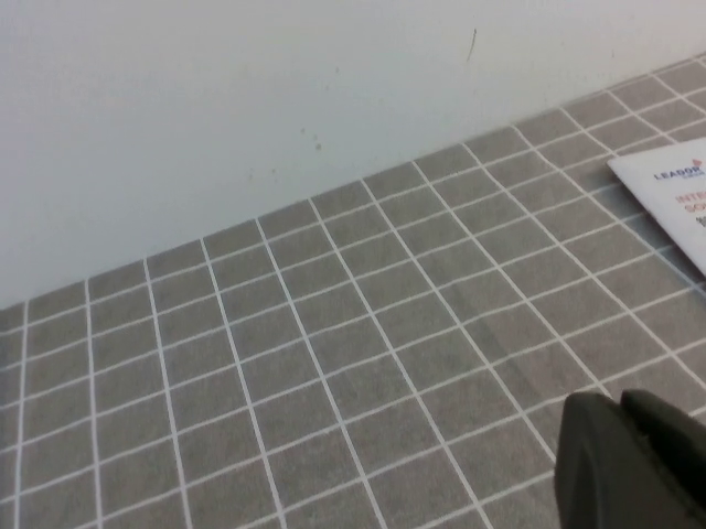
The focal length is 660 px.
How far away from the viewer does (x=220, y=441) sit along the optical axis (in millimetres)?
429

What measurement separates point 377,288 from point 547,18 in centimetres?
29.8

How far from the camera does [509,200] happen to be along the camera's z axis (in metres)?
0.571

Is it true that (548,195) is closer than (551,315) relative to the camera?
No

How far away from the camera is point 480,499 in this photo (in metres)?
0.369

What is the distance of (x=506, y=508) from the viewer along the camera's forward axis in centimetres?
36.3

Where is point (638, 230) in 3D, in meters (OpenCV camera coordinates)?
(0.222, -0.033, 0.516)

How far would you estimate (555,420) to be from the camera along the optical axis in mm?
399

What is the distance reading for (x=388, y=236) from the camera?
0.561m

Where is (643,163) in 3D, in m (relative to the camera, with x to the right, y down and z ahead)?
(0.251, -0.094, 0.573)

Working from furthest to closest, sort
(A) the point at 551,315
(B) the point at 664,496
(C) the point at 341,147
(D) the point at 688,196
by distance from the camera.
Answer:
(C) the point at 341,147
(D) the point at 688,196
(A) the point at 551,315
(B) the point at 664,496

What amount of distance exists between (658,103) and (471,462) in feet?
1.447

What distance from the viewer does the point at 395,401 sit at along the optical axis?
42.9 centimetres

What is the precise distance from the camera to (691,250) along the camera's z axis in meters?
0.490

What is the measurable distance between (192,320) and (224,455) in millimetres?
136

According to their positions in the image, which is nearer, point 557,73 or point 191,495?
point 191,495

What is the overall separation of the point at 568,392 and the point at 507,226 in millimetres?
174
